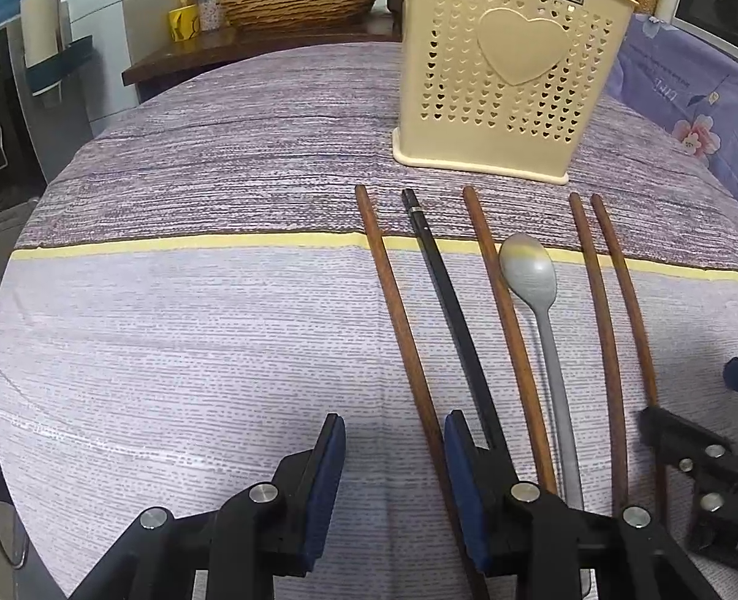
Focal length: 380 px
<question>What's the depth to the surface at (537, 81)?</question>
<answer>18.9 centimeters</answer>
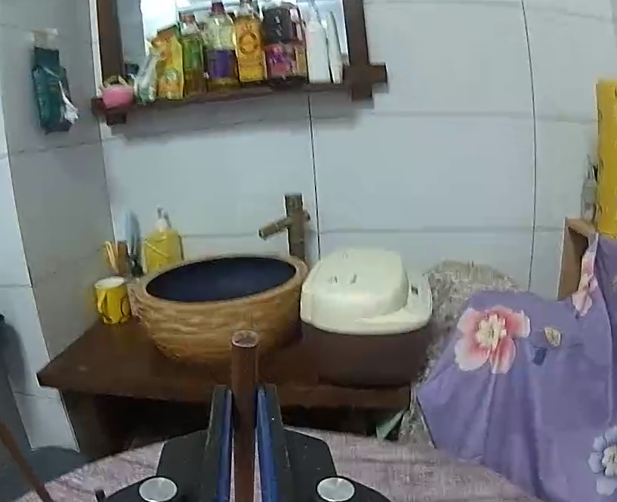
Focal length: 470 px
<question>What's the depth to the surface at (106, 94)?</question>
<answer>107.5 centimeters</answer>
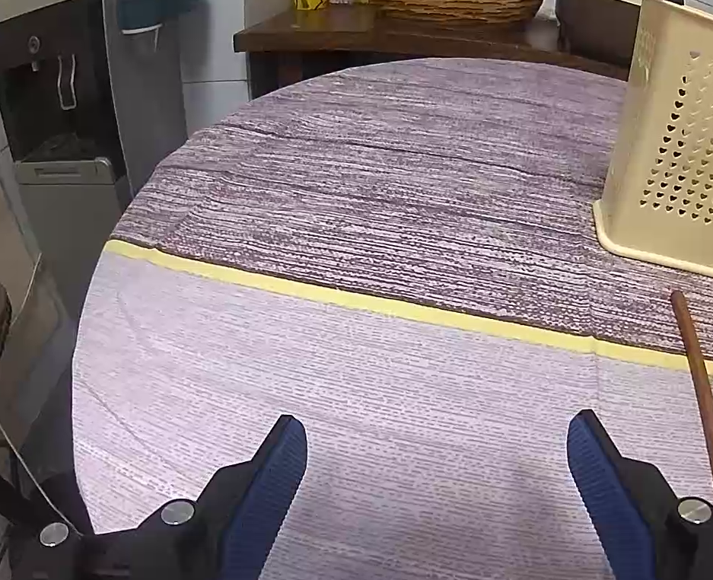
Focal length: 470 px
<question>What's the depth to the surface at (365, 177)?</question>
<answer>31.7 centimeters</answer>
